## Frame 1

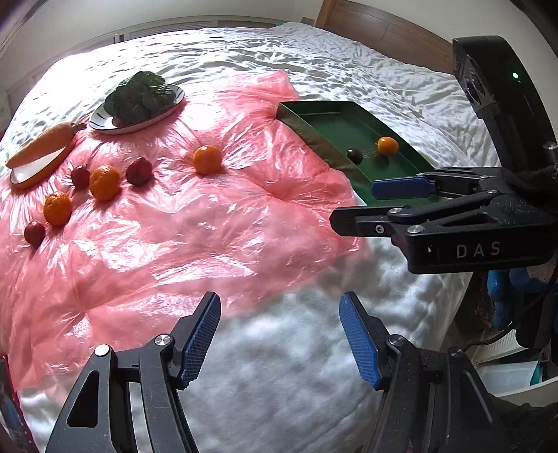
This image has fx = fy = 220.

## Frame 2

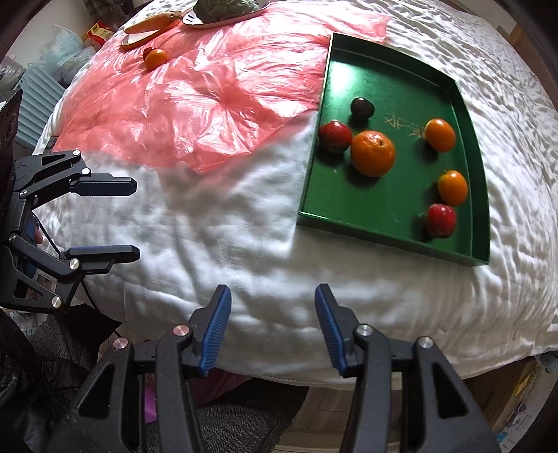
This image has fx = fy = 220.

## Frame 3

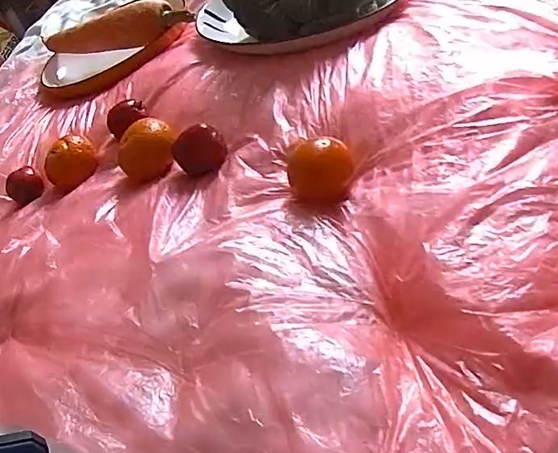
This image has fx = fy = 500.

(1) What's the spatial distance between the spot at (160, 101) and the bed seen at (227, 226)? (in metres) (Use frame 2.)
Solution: 0.201 m
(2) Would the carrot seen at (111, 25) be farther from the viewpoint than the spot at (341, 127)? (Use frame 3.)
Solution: Yep
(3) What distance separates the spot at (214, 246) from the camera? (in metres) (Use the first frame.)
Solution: 0.196 m
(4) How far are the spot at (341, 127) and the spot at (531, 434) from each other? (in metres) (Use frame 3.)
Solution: 0.209 m
